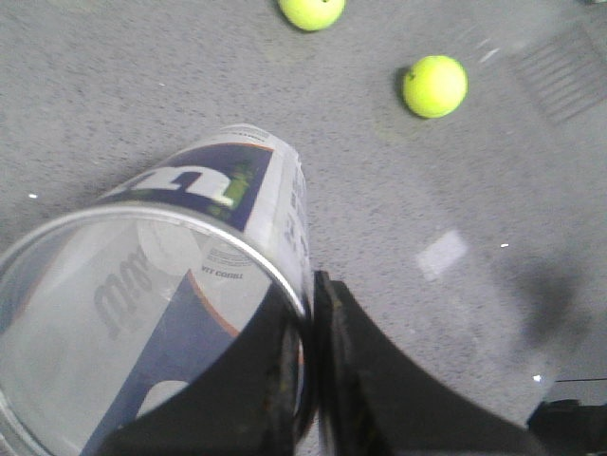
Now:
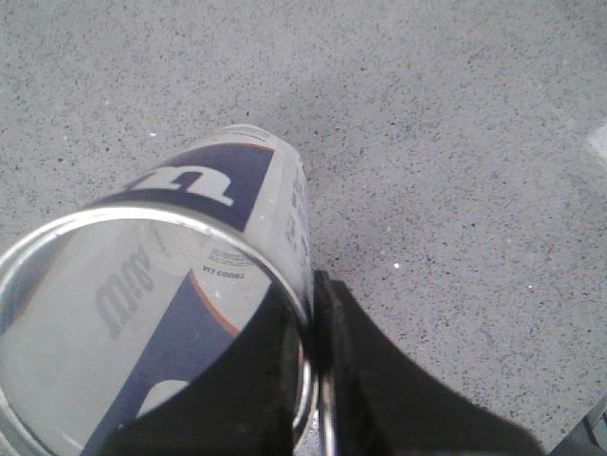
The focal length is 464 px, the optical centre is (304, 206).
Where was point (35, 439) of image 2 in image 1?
moved
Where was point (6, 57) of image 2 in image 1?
out of view
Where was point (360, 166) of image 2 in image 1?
hidden
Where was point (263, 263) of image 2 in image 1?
moved
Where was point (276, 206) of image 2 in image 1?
moved
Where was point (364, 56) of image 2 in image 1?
hidden
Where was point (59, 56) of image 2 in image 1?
out of view
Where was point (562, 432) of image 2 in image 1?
out of view
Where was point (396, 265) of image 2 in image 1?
hidden
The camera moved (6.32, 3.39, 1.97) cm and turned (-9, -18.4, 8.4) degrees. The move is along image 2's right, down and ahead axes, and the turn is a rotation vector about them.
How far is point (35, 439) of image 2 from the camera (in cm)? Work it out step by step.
Match in image 1: it moved, so can't triangulate
Depth by eye ~ 12.2 cm
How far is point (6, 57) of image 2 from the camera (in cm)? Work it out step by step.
Match in image 1: out of view, so can't triangulate
Depth by eye ~ 33.6 cm
